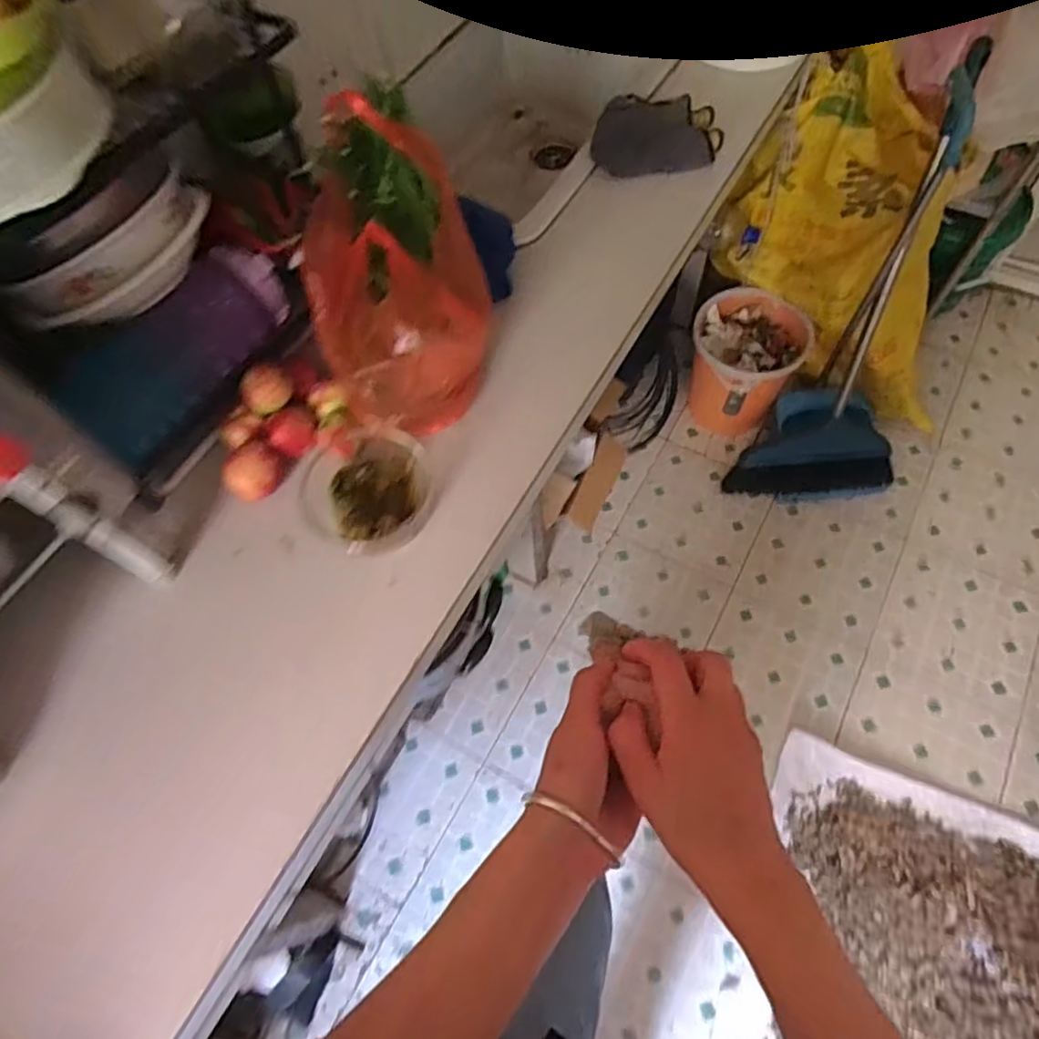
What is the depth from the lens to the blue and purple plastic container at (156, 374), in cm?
70.0
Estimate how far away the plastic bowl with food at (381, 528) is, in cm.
69.4
